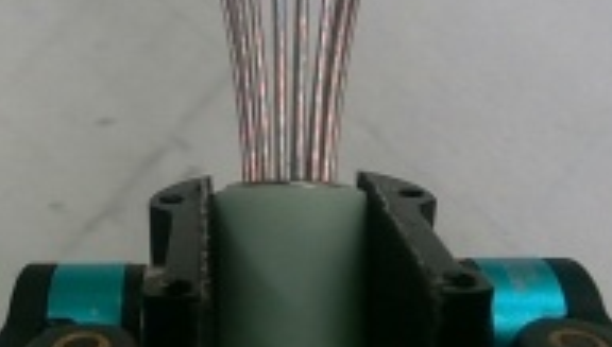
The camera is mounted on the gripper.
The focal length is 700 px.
depth to the surface at 90,173 ... 16.0 cm
depth to the surface at 301,214 ... 9.1 cm
depth to the surface at 600,62 ... 17.8 cm
depth to the surface at 33,179 ... 15.8 cm
depth to the surface at 74,87 ... 16.4 cm
depth to the surface at 285,307 ... 8.8 cm
straight-line distance the surface at 600,62 to the surface at 33,179 ... 13.9 cm
the surface at 90,173 to the surface at 470,319 straight line ... 11.1 cm
